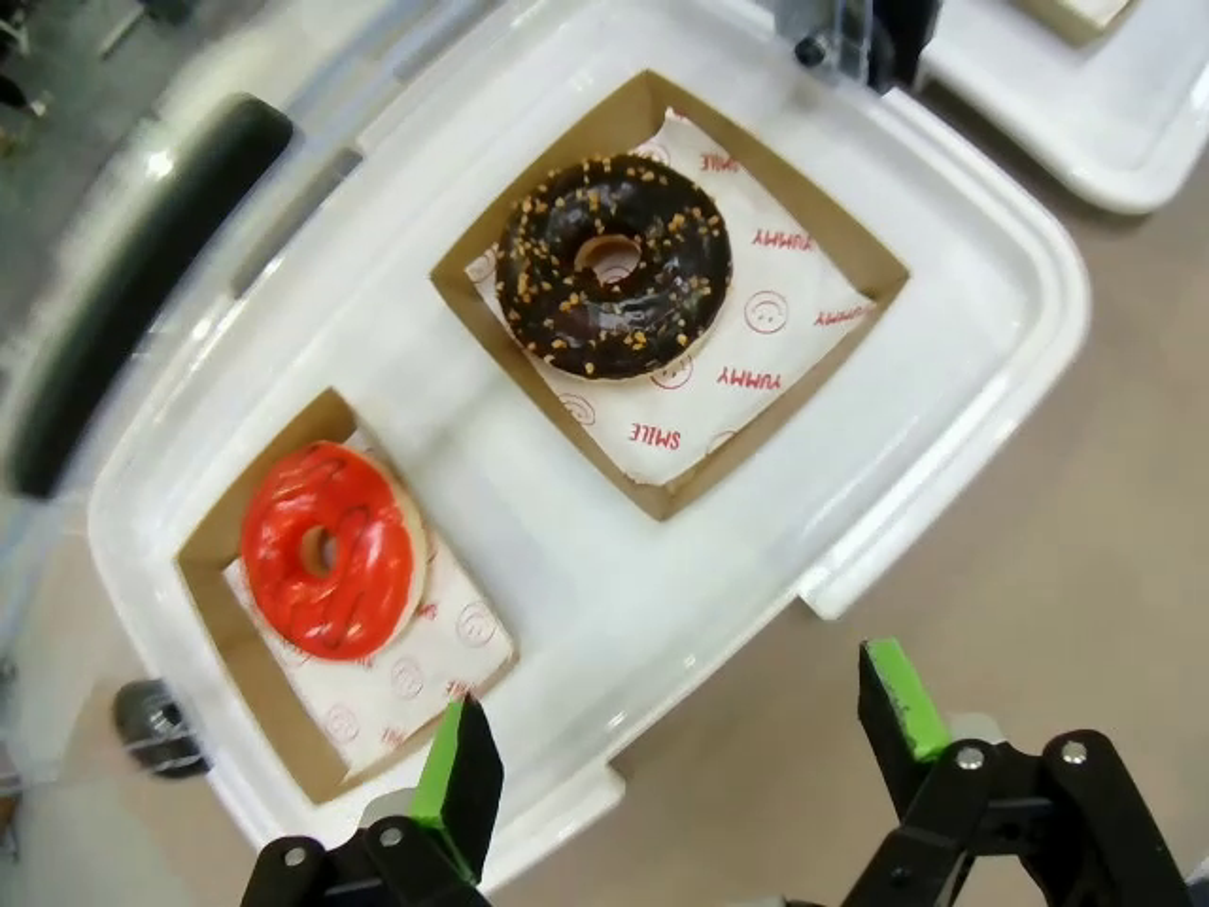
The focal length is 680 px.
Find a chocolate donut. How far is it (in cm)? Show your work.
Position in the image: (597, 329)
Edge pixels: (497, 267), (730, 267)
Size in the image = 730 - 497 = 233 px
True size: about 8.8 cm
Distance from the camera = focal length * true size / size in the image = 680 * 8.8 / 233 = 25.7 cm
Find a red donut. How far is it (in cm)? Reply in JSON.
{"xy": [333, 548], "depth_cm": 27.0}
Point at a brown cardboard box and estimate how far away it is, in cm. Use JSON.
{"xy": [628, 118], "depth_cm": 26.3}
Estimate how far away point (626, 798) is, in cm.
26.7
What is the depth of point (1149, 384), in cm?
22.9
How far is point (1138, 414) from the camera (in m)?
0.230
